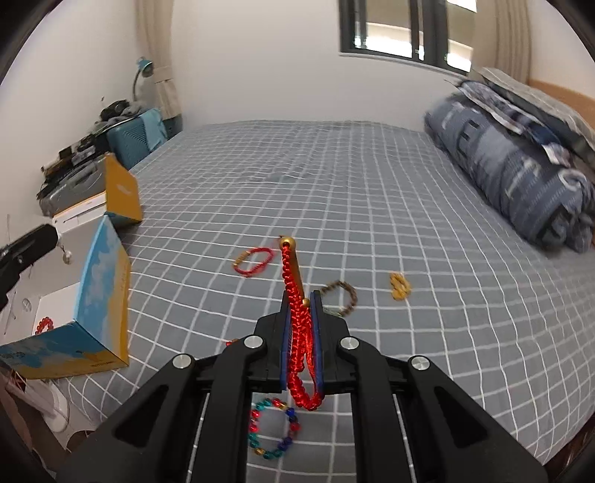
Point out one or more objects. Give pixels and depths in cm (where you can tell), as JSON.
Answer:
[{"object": "red braided bracelet", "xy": [298, 316]}, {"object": "bed", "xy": [372, 208], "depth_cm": 53.3}]

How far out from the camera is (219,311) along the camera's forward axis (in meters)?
0.301

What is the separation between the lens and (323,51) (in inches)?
33.36

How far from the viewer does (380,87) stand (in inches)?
36.23

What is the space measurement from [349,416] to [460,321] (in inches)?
8.41

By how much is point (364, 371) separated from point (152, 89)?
1638 millimetres

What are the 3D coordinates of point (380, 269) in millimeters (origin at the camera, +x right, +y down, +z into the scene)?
(127, 46, 362)

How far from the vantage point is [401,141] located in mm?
913

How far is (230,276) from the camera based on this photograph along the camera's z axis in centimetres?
35.4

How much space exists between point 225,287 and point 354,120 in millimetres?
1090

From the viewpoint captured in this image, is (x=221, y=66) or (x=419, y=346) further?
(x=221, y=66)

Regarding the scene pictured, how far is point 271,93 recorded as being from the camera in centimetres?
102.8

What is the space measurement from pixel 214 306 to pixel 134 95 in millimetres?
1551

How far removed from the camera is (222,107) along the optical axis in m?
1.101

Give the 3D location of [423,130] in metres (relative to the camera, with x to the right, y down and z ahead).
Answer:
(0.644, -0.604, 1.015)

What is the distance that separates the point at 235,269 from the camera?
0.363 metres

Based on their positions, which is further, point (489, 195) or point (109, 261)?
point (489, 195)

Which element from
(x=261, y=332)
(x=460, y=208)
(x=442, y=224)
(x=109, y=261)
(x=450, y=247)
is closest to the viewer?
(x=261, y=332)
